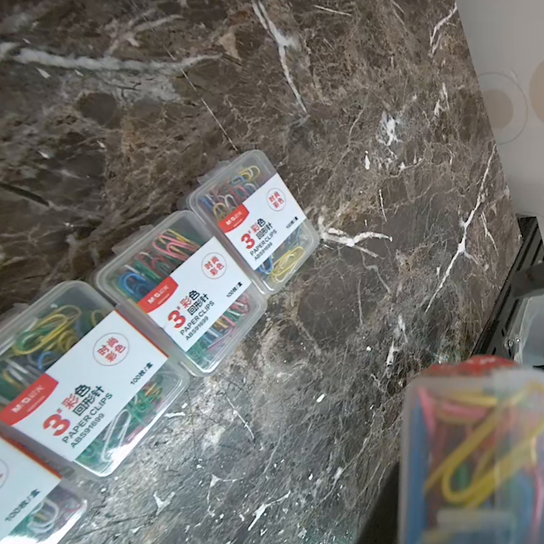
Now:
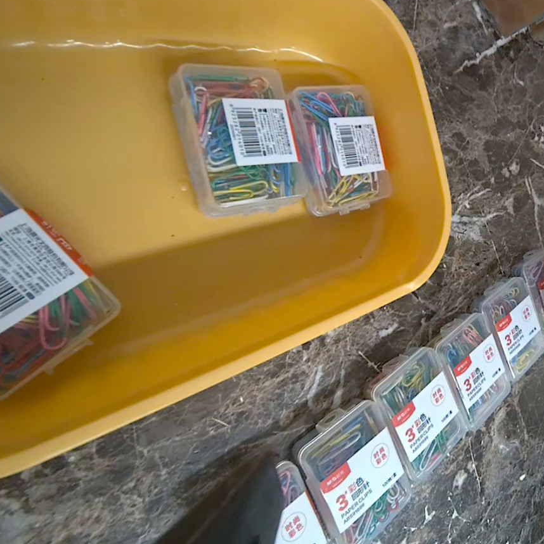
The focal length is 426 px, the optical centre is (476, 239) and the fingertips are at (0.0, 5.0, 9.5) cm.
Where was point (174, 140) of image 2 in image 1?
out of view
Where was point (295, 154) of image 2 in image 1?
out of view
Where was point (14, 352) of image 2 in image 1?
out of view
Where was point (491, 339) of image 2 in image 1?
[215, 245]
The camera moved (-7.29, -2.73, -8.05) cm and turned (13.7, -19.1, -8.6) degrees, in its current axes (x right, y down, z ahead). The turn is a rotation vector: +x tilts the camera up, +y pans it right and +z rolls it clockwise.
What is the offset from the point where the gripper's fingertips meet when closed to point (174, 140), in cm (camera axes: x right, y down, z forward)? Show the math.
In image 1: out of view, so can't triangulate
Depth ≈ 21.9 cm
Right of the camera ≈ -15.5 cm
Down from the camera ≈ -4.8 cm
From the fingertips = (right, down, depth) - fingertips = (-15.5, -4.8, 21.9) - (0.0, 5.0, 9.5) = (-15.5, -9.8, 12.4) cm
Between the fingers? no
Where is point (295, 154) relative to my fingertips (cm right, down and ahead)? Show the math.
In image 1: out of view, so can't triangulate
Depth ≈ 23.8 cm
Right of the camera ≈ -10.1 cm
Down from the camera ≈ -4.5 cm
From the fingertips = (right, down, depth) - fingertips = (-10.1, -4.5, 23.8) - (0.0, 5.0, 9.5) = (-10.1, -9.5, 14.3) cm
Between the fingers? no
